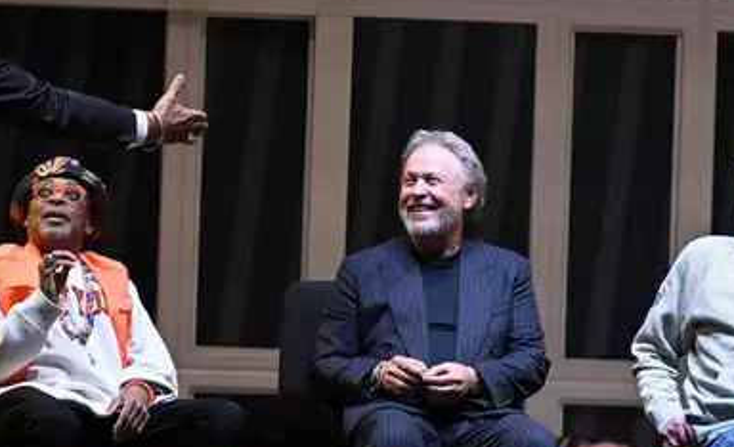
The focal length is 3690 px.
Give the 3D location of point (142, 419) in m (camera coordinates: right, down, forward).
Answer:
(-0.51, 0.44, 8.35)

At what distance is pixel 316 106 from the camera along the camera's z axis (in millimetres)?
10448

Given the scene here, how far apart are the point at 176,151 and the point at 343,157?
1.55ft

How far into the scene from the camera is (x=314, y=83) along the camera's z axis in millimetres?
10462

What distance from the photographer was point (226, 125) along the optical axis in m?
10.5

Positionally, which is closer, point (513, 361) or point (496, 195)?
point (513, 361)

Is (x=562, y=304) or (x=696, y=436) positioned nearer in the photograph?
(x=696, y=436)

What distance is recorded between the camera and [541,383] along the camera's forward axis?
876cm

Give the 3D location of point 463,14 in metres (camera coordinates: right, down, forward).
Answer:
(0.27, -0.59, 10.47)

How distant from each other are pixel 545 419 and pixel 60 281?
8.76ft

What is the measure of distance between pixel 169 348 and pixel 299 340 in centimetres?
136

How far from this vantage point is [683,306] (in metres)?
9.10

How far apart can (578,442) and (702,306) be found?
149 centimetres

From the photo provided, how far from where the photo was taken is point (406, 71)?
1056 centimetres

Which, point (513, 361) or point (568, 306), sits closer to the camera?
point (513, 361)

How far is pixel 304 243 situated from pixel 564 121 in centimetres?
82

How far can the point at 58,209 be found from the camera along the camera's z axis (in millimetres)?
8774

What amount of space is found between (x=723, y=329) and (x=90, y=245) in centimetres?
206

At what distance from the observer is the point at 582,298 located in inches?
416

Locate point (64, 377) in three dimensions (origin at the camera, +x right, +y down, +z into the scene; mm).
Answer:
(-703, 357, 8560)

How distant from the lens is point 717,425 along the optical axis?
860 cm
